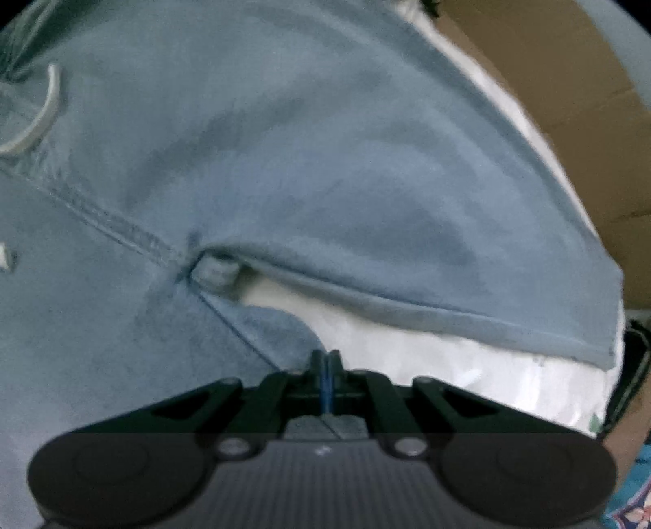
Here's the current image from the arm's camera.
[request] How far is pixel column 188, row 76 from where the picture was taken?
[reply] Roughly 5.0 inches
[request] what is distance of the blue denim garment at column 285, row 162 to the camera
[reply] Roughly 5.9 inches
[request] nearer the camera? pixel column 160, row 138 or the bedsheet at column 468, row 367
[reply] Pixel column 160, row 138
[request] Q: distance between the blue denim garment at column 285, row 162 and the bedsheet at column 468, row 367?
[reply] Roughly 7.3 inches
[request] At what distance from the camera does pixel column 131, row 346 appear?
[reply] Roughly 4.5 inches
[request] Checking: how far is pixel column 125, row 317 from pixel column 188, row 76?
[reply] Roughly 5.2 inches
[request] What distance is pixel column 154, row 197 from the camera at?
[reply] Roughly 4.9 inches
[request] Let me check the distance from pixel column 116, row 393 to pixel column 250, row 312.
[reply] Roughly 3.1 inches
